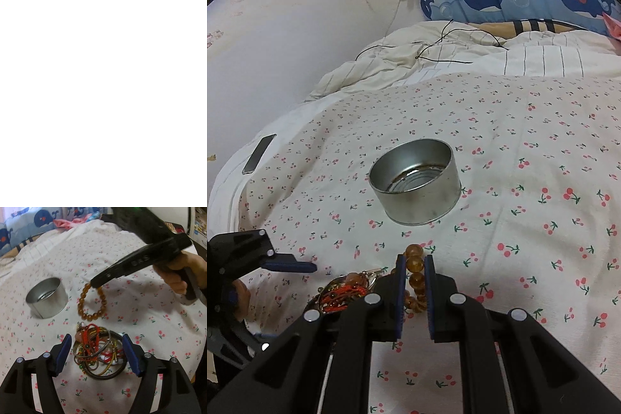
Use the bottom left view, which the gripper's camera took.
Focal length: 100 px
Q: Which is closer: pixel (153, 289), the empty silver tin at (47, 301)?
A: I'd say the empty silver tin at (47, 301).
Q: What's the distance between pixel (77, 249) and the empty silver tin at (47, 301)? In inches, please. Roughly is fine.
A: The distance is about 14 in.
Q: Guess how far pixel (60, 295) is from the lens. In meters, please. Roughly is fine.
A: Depth: 0.19 m.
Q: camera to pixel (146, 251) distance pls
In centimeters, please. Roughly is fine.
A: Roughly 8 cm from the viewpoint.
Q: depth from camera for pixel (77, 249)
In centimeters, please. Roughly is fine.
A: Estimated at 40 cm.
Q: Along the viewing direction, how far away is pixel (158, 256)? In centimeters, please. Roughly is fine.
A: About 8 cm.
